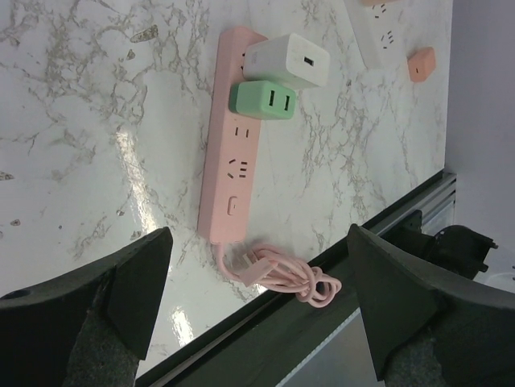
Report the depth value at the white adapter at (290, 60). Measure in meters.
0.250 meters
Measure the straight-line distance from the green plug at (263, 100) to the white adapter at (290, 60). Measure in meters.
0.038 meters
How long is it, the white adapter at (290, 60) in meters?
0.075 meters
